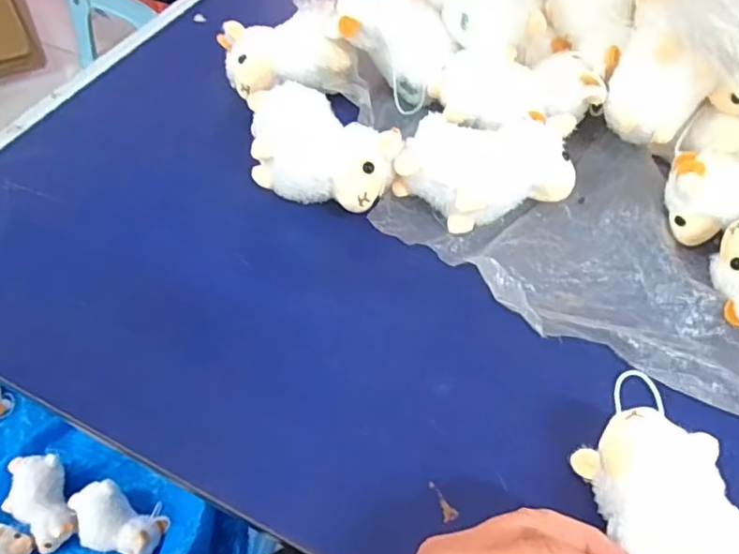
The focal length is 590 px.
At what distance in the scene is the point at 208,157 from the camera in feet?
1.541

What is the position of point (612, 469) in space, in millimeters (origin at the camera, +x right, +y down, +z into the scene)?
(117, 93, 283)

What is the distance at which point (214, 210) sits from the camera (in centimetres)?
44.5

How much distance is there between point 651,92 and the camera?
404 millimetres

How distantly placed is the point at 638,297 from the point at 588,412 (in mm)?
96

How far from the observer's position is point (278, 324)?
393 mm

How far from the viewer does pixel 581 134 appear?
1.570 ft

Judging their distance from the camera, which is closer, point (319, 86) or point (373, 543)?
point (373, 543)

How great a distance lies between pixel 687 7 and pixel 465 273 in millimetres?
195

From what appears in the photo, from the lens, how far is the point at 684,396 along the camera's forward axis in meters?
0.345

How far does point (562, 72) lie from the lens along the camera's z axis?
1.452ft

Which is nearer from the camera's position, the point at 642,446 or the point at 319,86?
the point at 642,446

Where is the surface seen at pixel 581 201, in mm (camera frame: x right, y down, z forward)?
(159, -57, 439)

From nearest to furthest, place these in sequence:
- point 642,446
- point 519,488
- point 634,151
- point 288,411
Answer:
point 642,446
point 519,488
point 288,411
point 634,151

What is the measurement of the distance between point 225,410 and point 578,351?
22.1 cm

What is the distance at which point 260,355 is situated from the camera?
38.0 cm

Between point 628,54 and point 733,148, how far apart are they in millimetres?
99

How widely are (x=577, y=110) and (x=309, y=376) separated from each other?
27.8cm

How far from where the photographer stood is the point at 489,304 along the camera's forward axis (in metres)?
0.384

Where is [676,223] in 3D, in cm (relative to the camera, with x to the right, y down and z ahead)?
(21.4, -3.7, 40.7)

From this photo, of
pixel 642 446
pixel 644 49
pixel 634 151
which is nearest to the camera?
pixel 642 446

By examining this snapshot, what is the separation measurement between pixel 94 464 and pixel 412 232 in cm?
65.1

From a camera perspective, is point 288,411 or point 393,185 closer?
point 288,411
